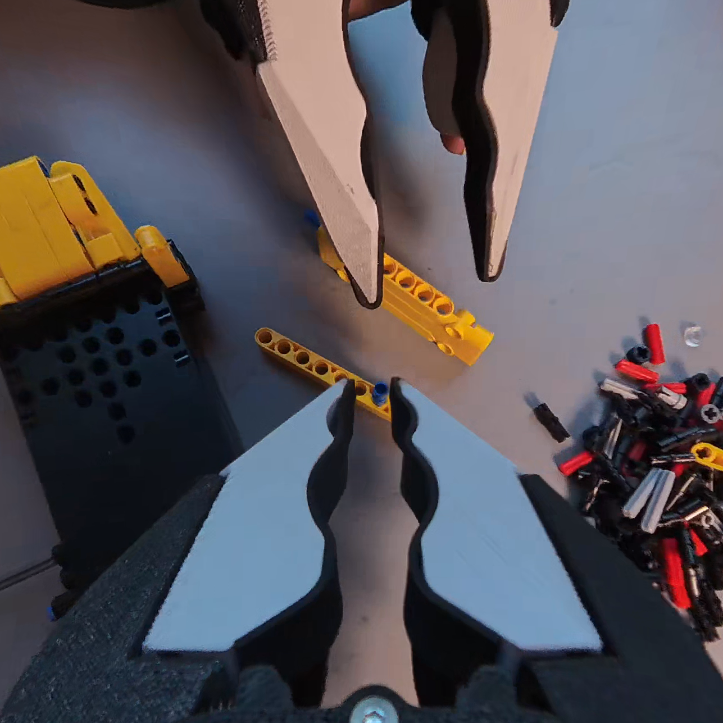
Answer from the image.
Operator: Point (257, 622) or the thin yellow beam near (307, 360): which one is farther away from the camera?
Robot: The thin yellow beam near (307, 360) sits farther back.
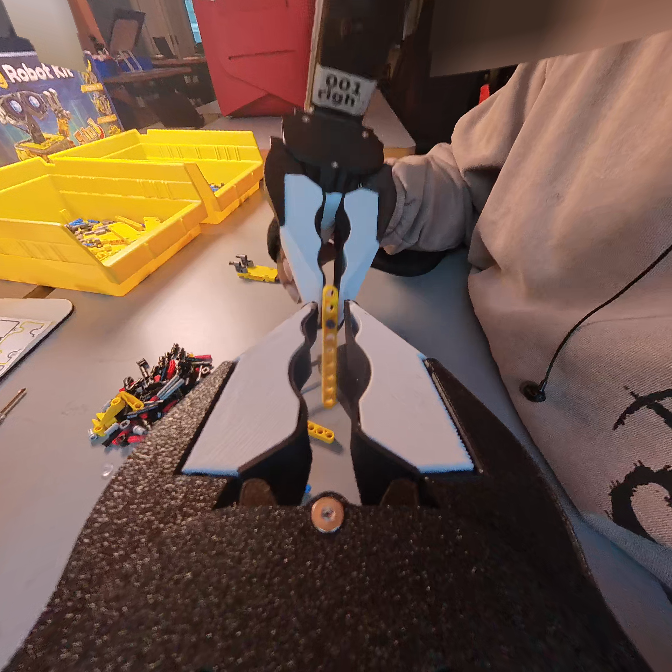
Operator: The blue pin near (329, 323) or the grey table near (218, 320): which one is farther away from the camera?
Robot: The grey table sits farther back.
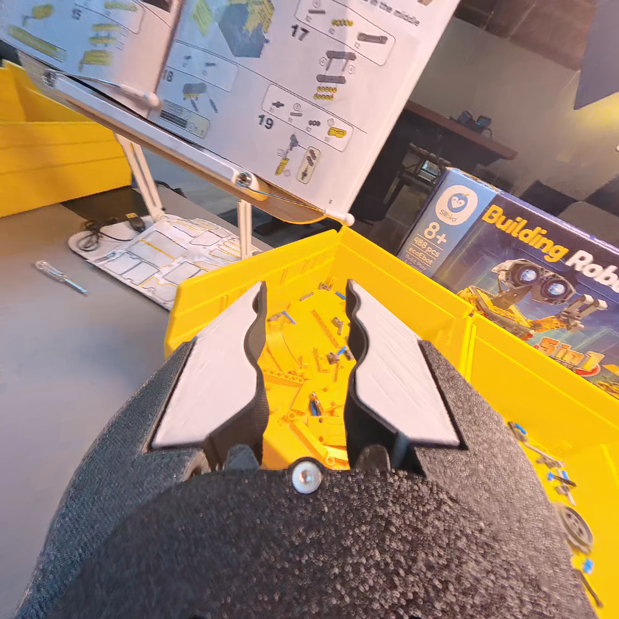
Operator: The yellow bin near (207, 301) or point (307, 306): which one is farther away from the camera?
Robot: Point (307, 306) sits farther back.
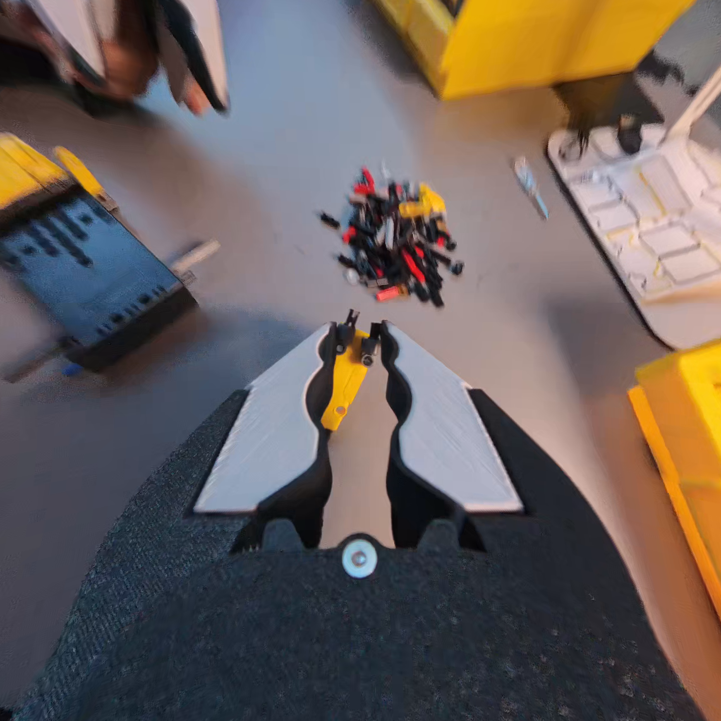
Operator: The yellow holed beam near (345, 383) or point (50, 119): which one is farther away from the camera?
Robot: Point (50, 119) sits farther back.
